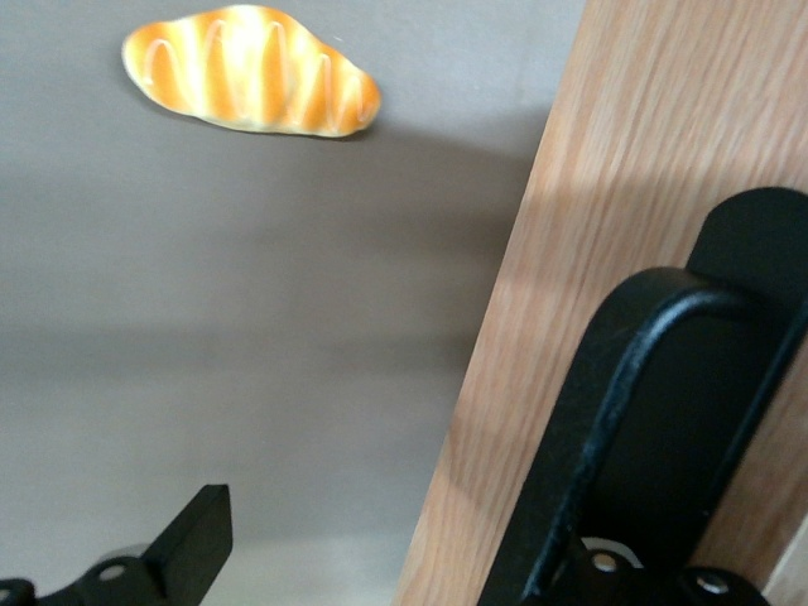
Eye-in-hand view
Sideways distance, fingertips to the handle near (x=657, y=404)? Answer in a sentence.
The horizontal offset in the image from the tool tip to the handle near (x=657, y=404) is 7.1 centimeters right.
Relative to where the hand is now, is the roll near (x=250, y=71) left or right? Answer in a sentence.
Compared with the jaws, the roll near (x=250, y=71) is off to the left.
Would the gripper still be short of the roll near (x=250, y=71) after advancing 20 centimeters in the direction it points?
No
